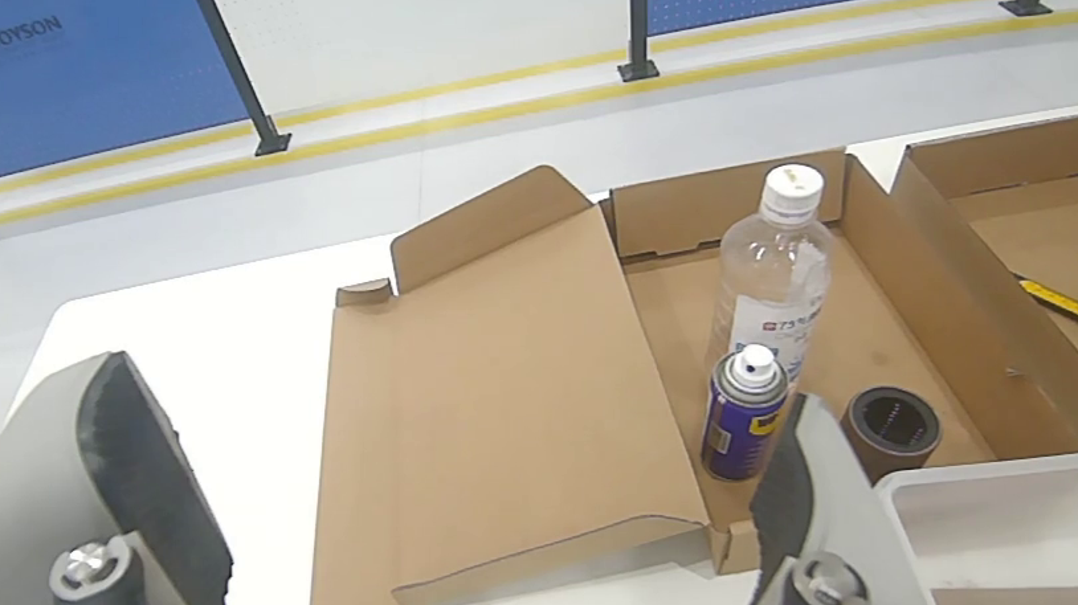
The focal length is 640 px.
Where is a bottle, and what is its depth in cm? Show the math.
Pixel: (775, 254)
Edge pixels: (720, 266), (830, 279)
Size in pixels = √((830 − 720)² + (279 − 266)²) = 111 px
True size ≈ 6.5 cm
Depth = focal length × true size / size in pixels = 640 × 6.5 / 111 = 37.5 cm
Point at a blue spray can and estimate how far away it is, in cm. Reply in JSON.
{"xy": [746, 400], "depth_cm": 37.0}
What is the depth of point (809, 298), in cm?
38.4
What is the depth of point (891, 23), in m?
2.266
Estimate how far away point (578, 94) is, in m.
2.350
